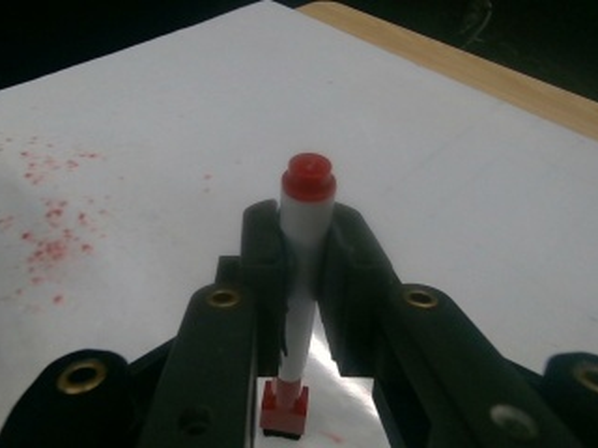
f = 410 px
* **camera depth of the red marker @ x=301, y=280:** 9.5 cm
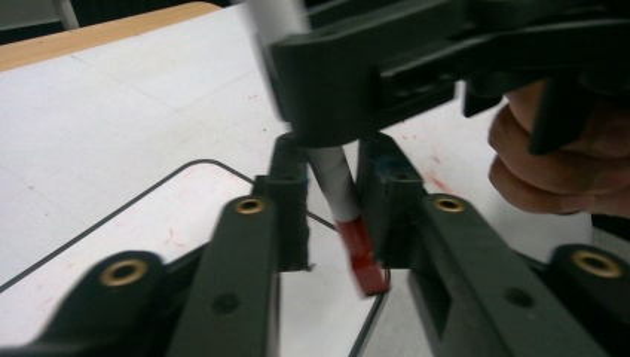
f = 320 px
* **camera depth of the spot at pixel x=553, y=188:** 13.5 cm
